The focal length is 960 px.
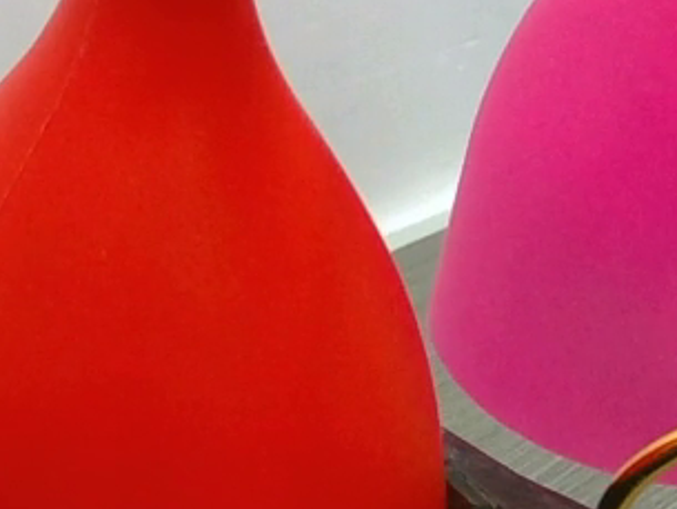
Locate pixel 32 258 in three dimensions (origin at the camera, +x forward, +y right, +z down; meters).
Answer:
(0.075, -0.025, 0.000)

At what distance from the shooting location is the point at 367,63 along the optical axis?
514 mm

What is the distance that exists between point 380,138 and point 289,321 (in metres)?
0.473

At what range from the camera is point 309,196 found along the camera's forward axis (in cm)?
8.6

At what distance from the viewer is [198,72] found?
7.8 centimetres

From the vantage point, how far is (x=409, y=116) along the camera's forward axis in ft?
1.828

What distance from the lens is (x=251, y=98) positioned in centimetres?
8.2

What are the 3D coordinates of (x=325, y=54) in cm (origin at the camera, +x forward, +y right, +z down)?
(48.9, -0.9, -9.8)

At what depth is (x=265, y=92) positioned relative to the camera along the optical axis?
0.273 ft

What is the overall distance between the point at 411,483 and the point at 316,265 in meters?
0.025

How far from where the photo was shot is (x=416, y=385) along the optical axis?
9.6cm

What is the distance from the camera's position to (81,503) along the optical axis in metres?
0.074

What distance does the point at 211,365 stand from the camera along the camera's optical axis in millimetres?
78

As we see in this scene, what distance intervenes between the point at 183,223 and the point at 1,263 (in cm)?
1.5

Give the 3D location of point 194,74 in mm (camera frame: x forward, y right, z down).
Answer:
(78, -12, -15)
